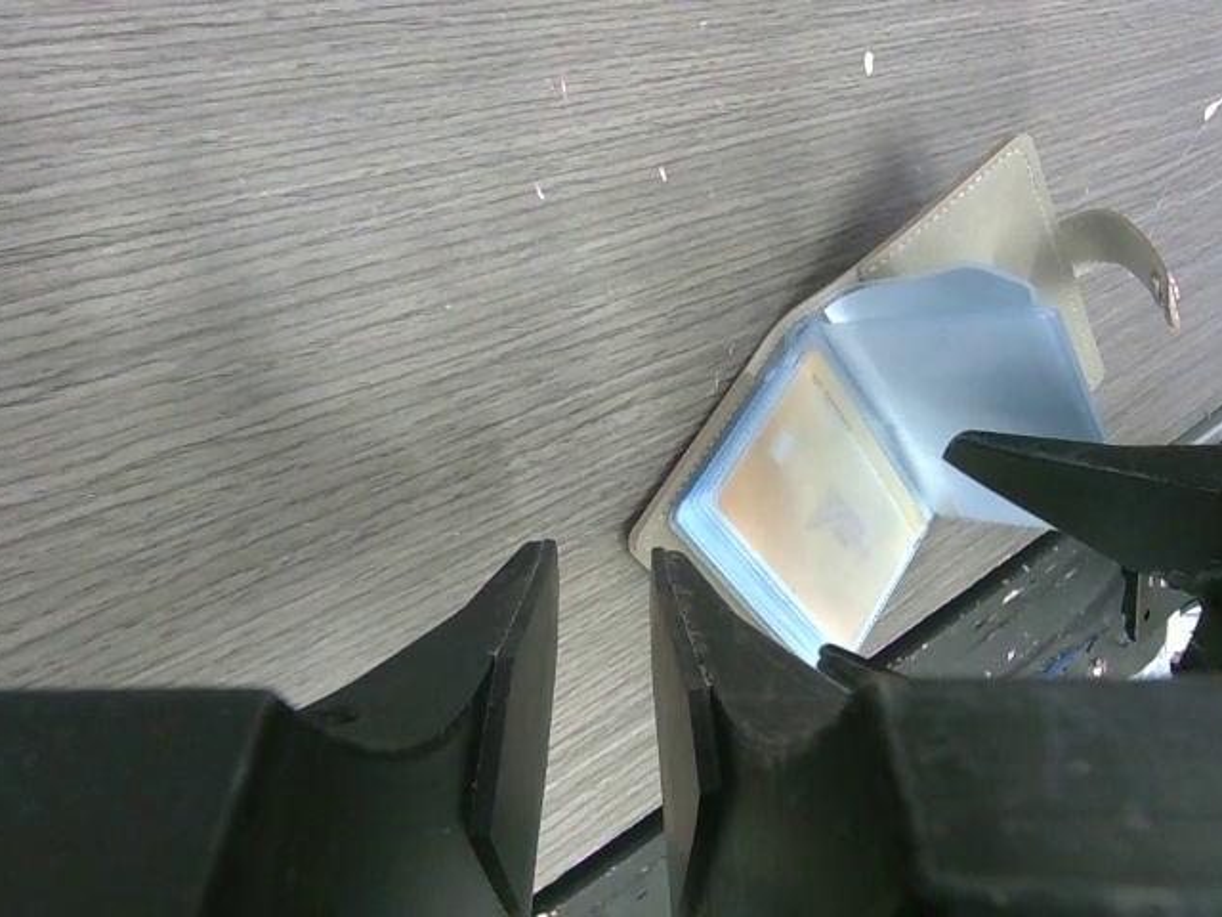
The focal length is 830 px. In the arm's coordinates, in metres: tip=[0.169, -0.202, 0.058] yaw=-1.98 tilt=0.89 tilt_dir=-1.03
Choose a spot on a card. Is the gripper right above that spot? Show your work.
Card: pixel (806, 501)
Where the gripper would land: (478, 509)
Error right in the image ≈ 0.097 m
Error up in the image ≈ -0.009 m
Image right, in the arm's axes = (cos(yaw), sin(yaw)) = (cos(-1.98), sin(-1.98)) = (-0.398, -0.917)
Image up, in the arm's axes = (-sin(yaw), cos(yaw)) = (0.917, -0.398)
Move = error right × image right + error up × image up = 0.097 × (-0.398, -0.917) + (-0.009) × (0.917, -0.398) = (-0.047, -0.085) m
Target = tip + move = (0.169, -0.202) + (-0.047, -0.085) = (0.122, -0.287) m
Distance to move = √((-0.047)² + (-0.085)²) = 0.097 m
Lined up (within 0.02 m)? 0.097 ≥ 0.02, so no
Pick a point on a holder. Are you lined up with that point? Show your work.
Holder: pixel (970, 211)
Where the gripper would land: (478, 509)
Error right in the image ≈ 0.134 m
Error up in the image ≈ 0.071 m
Image right, in the arm's axes = (cos(yaw), sin(yaw)) = (cos(-1.98), sin(-1.98)) = (-0.398, -0.917)
Image up, in the arm's axes = (-sin(yaw), cos(yaw)) = (0.917, -0.398)
Move = error right × image right + error up × image up = 0.134 × (-0.398, -0.917) + 0.071 × (0.917, -0.398) = (0.012, -0.151) m
Target = tip + move = (0.169, -0.202) + (0.012, -0.151) = (0.181, -0.353) m
Distance to move = √(0.012² + (-0.151)²) = 0.151 m
Lined up (within 0.02 m)? 0.151 ≥ 0.02, so no
